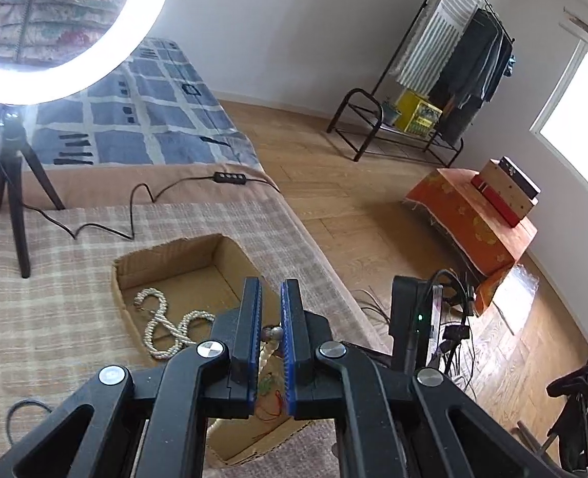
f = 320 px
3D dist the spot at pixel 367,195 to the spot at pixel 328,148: 41 cm
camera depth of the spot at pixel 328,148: 183 cm
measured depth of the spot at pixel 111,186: 46 cm
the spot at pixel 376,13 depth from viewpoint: 165 cm
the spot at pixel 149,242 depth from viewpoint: 43 cm
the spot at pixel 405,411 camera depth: 7 cm
